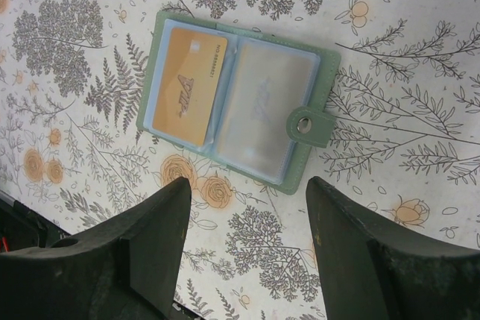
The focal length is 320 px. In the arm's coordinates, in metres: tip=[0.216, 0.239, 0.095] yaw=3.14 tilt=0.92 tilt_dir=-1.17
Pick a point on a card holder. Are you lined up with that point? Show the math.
Card holder: at (238, 81)
Where the gripper would land, going straight down: (306, 163)
Error right in the picture ≈ -0.048 m
Error up in the picture ≈ 0.059 m
Picture right, in the arm's axes = (cos(yaw), sin(yaw)) = (cos(3.14), sin(3.14)) = (-1.000, 0.002)
Picture up, in the arm's axes = (-sin(yaw), cos(yaw)) = (-0.002, -1.000)
Move = error right × picture right + error up × picture up = -0.048 × (-1.000, 0.002) + 0.059 × (-0.002, -1.000) = (0.048, -0.059) m
Goal = tip + move = (0.216, 0.239) + (0.048, -0.059) = (0.264, 0.180) m
Distance to move = √(0.048² + (-0.059)²) = 0.076 m
Lined up (within 0.02 m)? 0.076 ≥ 0.02, so no
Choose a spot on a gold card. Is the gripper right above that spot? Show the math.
Gold card: at (194, 55)
Where the gripper would land, going straight down: (306, 163)
Error right in the picture ≈ -0.085 m
Error up in the picture ≈ 0.082 m
Picture right, in the arm's axes = (cos(yaw), sin(yaw)) = (cos(3.14), sin(3.14)) = (-1.000, 0.002)
Picture up, in the arm's axes = (-sin(yaw), cos(yaw)) = (-0.002, -1.000)
Move = error right × picture right + error up × picture up = -0.085 × (-1.000, 0.002) + 0.082 × (-0.002, -1.000) = (0.085, -0.082) m
Goal = tip + move = (0.216, 0.239) + (0.085, -0.082) = (0.301, 0.157) m
Distance to move = √(0.085² + (-0.082)²) = 0.118 m
Lined up (within 0.02 m)? 0.118 ≥ 0.02, so no
